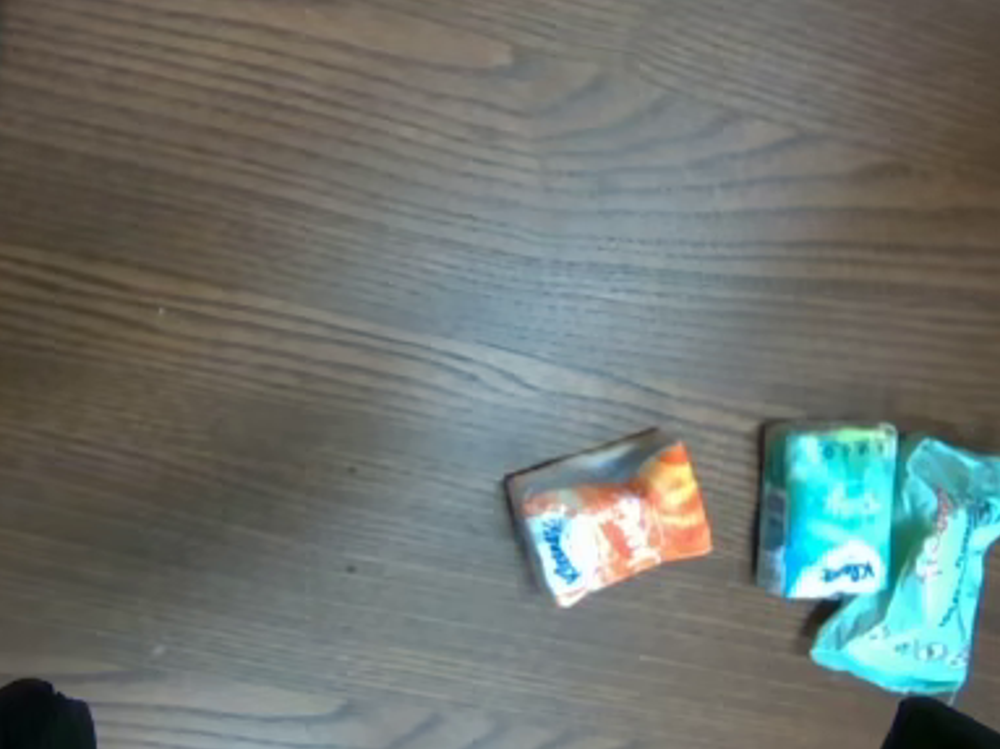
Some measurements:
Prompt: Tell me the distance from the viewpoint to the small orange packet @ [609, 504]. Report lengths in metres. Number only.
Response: 0.34

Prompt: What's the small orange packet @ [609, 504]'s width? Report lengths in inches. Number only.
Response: 3

